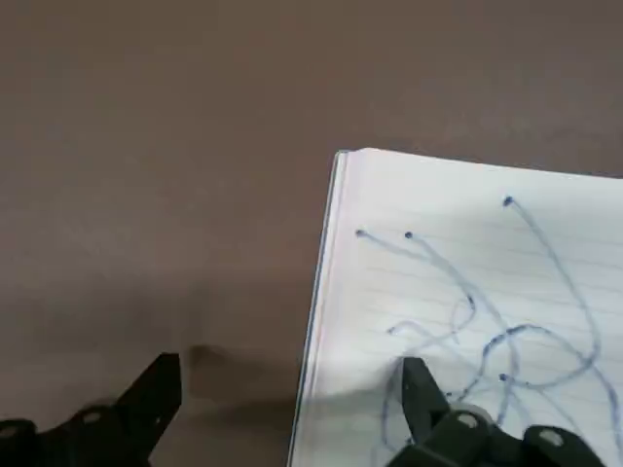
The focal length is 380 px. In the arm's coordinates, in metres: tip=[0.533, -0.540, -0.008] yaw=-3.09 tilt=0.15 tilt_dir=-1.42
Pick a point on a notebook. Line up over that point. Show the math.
Notebook: pixel (481, 269)
Going straight down, the gripper lands at: (293, 361)
Gap right in the picture ≈ 0.072 m
Gap up in the picture ≈ 0.038 m
Picture right, in the arm's axes = (cos(yaw), sin(yaw)) = (cos(-3.09), sin(-3.09)) = (-0.999, -0.052)
Picture up, in the arm's axes = (-sin(yaw), cos(yaw)) = (0.052, -0.999)
Move = gap right × picture right + gap up × picture up = 0.072 × (-0.999, -0.052) + 0.038 × (0.052, -0.999) = (-0.070, -0.042) m
Target = tip + move = (0.533, -0.540) + (-0.070, -0.042) = (0.463, -0.582) m
Distance to move = √((-0.070)² + (-0.042)²) = 0.082 m
Already lined up (within 0.02 m)? 0.082 ≥ 0.02, so no
